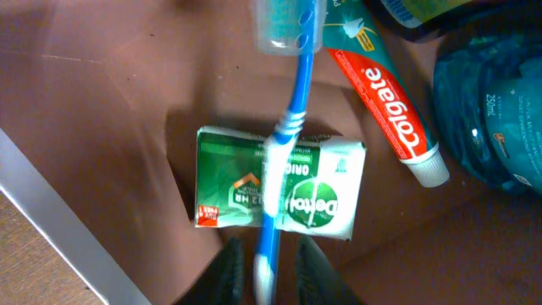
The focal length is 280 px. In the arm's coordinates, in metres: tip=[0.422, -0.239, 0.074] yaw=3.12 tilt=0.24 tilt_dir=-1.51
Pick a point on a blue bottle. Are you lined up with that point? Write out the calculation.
Blue bottle: pixel (488, 75)
Spot straight below the gripper: (272, 201)
Gap right in the image: about 0.095 m
Gap up in the image: about 0.062 m
Image right, in the arm's axes = (cos(yaw), sin(yaw)) = (cos(3.12), sin(3.12)) = (-1.000, 0.022)
Image up, in the arm's axes = (-sin(yaw), cos(yaw)) = (-0.022, -1.000)
Move = gap right * image right + gap up * image up = 0.095 * (-1.000, 0.022) + 0.062 * (-0.022, -1.000) = (-0.096, -0.060) m
New position = tip + move = (0.422, -0.239) + (-0.096, -0.060) = (0.326, -0.299) m
Length of the move = sqrt((-0.096)^2 + (-0.060)^2) = 0.113 m
Lined up (within 0.02 m)? 0.113 >= 0.02, so no
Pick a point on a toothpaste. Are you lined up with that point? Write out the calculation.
Toothpaste: pixel (352, 41)
Spot straight below the gripper: (272, 201)
Gap right in the image: about 0.038 m
Gap up in the image: about 0.078 m
Image right, in the arm's axes = (cos(yaw), sin(yaw)) = (cos(3.12), sin(3.12)) = (-1.000, 0.022)
Image up, in the arm's axes = (-sin(yaw), cos(yaw)) = (-0.022, -1.000)
Move = gap right * image right + gap up * image up = 0.038 * (-1.000, 0.022) + 0.078 * (-0.022, -1.000) = (-0.040, -0.077) m
New position = tip + move = (0.422, -0.239) + (-0.040, -0.077) = (0.382, -0.316) m
Length of the move = sqrt((-0.040)^2 + (-0.077)^2) = 0.087 m
Lined up (within 0.02 m)? 0.087 >= 0.02, so no
